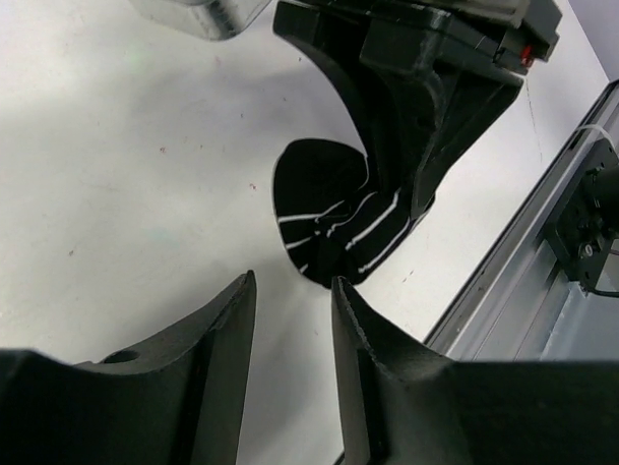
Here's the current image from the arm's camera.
How far does the spot at pixel (10, 268) lie from the point of view of this shot? Reply in plain English.
Somewhere near 13.0 cm.
Distance of the spot at pixel (512, 209) from the lens? Reply in plain English.
Somewhere near 31.2 cm.
Report the depth value at the spot at pixel (538, 275). Reply in plain English.
That's 30.6 cm.
distance the spot at pixel (228, 342) and the spot at pixel (59, 46)
Reply in plain English.
14.0 cm or so.
I'm checking: the spot at pixel (145, 170) further than 10 cm from the camera?
yes
What's the straight distance from the spot at pixel (512, 209) over to the spot at pixel (117, 308)? Reply in plain English.
I'd say 28.9 cm.
In this picture, how far from the camera is the spot at pixel (228, 342)? Reply in plain English.
Maybe 10.0 cm.
Estimate the real-world distance between the spot at pixel (145, 170) and the spot at pixel (538, 275). Reply in plain English.
Approximately 28.9 cm.
